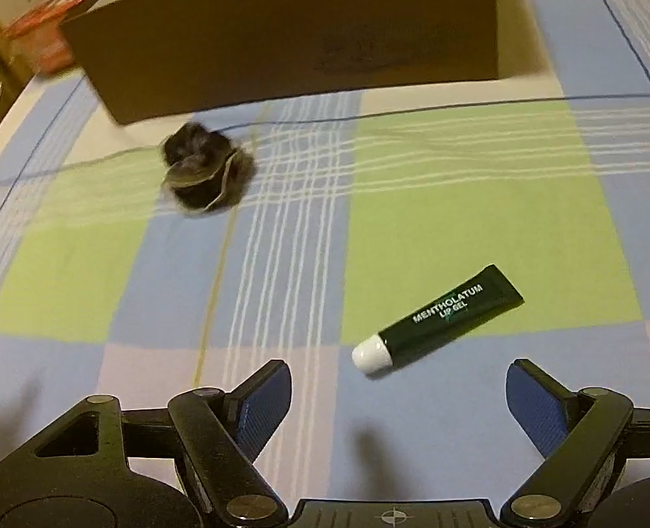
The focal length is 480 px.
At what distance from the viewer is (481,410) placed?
7.63 inches

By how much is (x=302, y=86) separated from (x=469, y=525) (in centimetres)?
34.3

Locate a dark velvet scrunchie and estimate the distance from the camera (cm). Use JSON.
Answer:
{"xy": [207, 175], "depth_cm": 29.0}

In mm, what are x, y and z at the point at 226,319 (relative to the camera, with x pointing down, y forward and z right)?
(30, 258, -54)

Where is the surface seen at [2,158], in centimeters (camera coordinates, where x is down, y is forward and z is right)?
(-11.7, 46.5, -38.3)

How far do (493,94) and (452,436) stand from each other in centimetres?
23.3

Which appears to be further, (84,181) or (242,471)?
(84,181)

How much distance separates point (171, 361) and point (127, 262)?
0.293 feet

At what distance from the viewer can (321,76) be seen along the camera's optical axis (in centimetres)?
34.0

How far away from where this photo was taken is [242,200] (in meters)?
0.308

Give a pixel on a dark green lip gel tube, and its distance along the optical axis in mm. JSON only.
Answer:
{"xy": [438, 319], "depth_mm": 212}

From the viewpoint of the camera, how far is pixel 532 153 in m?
0.267

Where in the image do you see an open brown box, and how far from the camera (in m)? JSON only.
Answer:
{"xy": [298, 42], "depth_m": 0.317}

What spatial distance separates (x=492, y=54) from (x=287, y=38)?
0.472ft

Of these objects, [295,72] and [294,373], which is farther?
[295,72]

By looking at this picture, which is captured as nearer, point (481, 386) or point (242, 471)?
point (242, 471)

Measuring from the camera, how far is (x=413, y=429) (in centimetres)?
19.8

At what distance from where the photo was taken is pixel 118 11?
30.5 centimetres

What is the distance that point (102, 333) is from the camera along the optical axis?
0.907 ft

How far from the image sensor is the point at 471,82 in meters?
0.319
